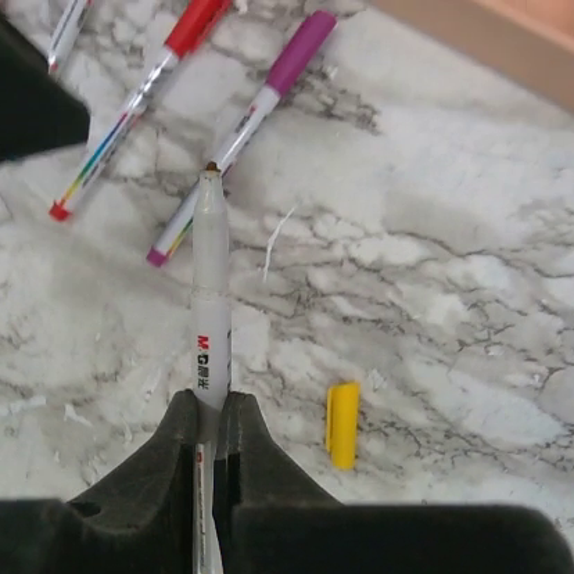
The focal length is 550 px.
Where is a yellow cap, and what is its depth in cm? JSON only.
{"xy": [341, 422], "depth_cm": 25.7}
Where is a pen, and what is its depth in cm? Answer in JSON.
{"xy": [296, 56], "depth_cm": 24.8}
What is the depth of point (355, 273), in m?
0.261
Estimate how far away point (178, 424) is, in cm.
11.5
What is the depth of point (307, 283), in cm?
26.5
